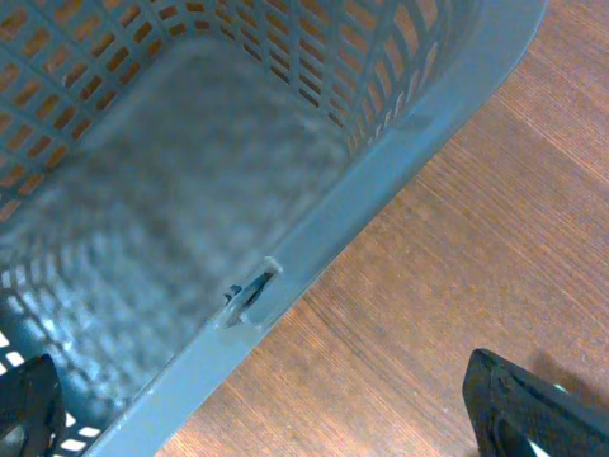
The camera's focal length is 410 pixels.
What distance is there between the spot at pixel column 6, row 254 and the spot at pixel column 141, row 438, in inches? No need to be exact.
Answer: 14 in
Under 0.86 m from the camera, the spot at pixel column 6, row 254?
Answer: Yes
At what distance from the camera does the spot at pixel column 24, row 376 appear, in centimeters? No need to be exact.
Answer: 8 cm
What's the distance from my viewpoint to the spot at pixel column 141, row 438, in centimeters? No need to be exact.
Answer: 13 cm
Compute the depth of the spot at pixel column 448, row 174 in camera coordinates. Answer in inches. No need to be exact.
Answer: 16 in
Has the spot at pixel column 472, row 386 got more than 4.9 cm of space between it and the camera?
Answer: Yes
